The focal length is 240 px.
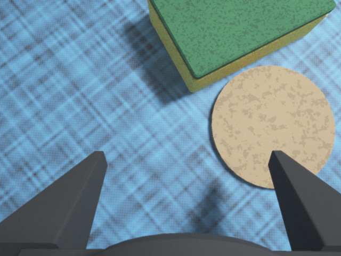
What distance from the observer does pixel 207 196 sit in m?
0.160

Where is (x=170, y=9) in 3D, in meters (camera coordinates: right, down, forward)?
(0.000, -0.071, 0.144)

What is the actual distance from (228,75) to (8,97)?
0.510 feet

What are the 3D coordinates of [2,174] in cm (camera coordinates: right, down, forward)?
(-11.1, 3.1, 16.4)

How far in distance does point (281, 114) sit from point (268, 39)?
53 mm

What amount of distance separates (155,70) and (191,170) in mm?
75

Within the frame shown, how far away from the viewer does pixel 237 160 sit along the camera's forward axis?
0.160 metres

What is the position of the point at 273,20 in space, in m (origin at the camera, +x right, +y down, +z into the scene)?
(0.062, -0.065, 0.142)

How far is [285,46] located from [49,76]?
0.173m

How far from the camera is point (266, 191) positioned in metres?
0.160

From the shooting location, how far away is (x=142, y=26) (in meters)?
0.179

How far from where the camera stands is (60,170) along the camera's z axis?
6.44 inches

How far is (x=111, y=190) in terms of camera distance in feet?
0.530

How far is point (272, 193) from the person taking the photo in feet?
0.526

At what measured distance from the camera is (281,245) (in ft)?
0.509

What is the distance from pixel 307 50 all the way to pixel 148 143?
0.136 meters

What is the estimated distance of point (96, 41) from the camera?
0.177m

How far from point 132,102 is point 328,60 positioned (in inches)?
5.80

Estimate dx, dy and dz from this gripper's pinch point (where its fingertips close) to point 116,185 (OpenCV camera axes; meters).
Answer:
(-0.045, 0.023, 0.035)
